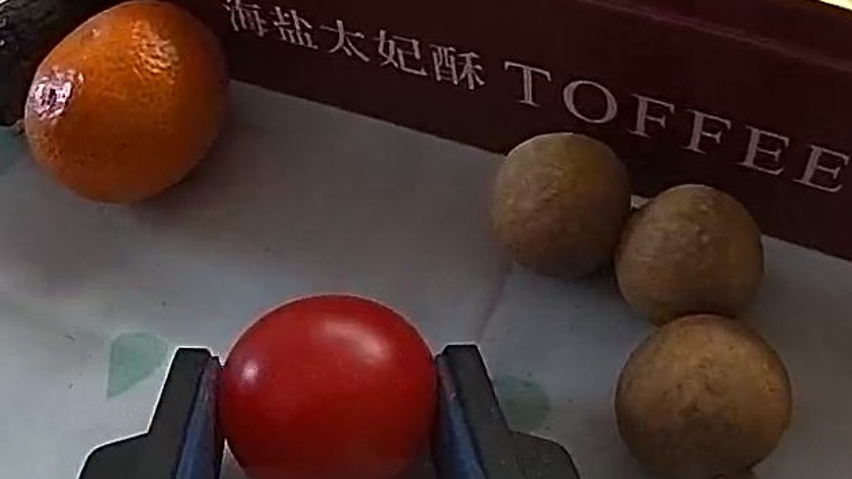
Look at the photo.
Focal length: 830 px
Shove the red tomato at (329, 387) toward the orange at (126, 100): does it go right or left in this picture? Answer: Left.
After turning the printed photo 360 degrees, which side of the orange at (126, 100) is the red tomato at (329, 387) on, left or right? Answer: Right.
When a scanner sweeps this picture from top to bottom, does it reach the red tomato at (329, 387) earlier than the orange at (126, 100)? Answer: No.
